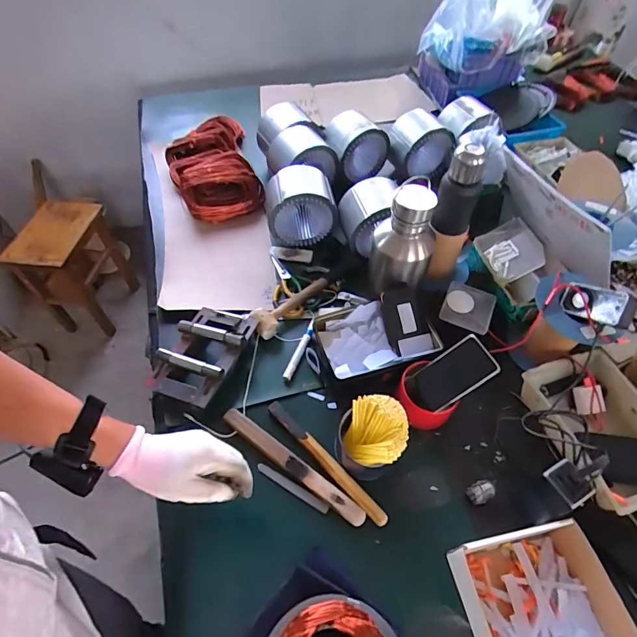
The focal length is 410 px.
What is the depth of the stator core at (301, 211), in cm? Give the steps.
Edges: (301, 164), (301, 248)
Real span ≈ 19.1 cm
Span in pixels = 248 - 164 = 84 px
Distance = focal length * real span / span in pixels = 410 * 19.1 / 84 = 93.2 cm
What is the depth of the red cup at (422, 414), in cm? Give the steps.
Edges: (404, 370), (441, 426)
Real span ≈ 11.7 cm
Span in pixels = sqrt((441 - 404)^2 + (426 - 370)^2) = 67 px
Distance = focal length * real span / span in pixels = 410 * 11.7 / 67 = 71.6 cm
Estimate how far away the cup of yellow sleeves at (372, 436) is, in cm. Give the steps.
Edges: (373, 394), (373, 479)
Real span ≈ 13.6 cm
Span in pixels = 479 - 394 = 85 px
Distance = focal length * real span / span in pixels = 410 * 13.6 / 85 = 65.6 cm
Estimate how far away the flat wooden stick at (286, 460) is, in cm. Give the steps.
Edges: (225, 412), (364, 522)
Real span ≈ 28.7 cm
Span in pixels = sqrt((364 - 225)^2 + (522 - 412)^2) = 177 px
Distance = focal length * real span / span in pixels = 410 * 28.7 / 177 = 66.5 cm
